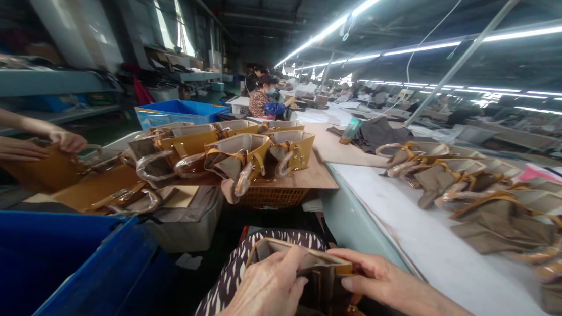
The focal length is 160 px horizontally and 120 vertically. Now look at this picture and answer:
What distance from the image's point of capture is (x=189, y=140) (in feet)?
1.56

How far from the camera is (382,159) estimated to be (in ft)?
2.75

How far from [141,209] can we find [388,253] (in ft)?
2.30

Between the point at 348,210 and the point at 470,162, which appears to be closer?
the point at 348,210

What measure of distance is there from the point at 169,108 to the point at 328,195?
184.0 cm

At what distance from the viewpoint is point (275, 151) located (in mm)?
525

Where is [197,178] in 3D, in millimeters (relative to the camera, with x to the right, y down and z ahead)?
(-273, 90, 519)

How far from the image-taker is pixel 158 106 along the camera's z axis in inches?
62.25

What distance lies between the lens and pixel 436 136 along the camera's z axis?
1.61 meters

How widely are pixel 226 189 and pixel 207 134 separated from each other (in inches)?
9.54

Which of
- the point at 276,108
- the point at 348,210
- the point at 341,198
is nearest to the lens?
the point at 348,210

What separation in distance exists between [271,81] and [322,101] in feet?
2.77

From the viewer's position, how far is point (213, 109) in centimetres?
161.1

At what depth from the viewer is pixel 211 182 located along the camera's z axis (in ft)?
1.82

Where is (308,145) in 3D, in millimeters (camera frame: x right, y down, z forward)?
(107, -64, 601)

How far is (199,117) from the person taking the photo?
1.26m

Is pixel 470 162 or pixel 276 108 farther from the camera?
pixel 276 108

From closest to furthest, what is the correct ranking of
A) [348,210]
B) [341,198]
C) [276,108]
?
[348,210] < [341,198] < [276,108]

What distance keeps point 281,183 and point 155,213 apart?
42.5 cm

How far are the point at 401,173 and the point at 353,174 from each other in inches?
6.87

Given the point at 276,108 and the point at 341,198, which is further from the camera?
the point at 276,108

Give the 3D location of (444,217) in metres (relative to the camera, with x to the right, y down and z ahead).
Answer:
(0.538, 0.261, 0.503)

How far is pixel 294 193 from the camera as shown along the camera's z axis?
2.475 ft
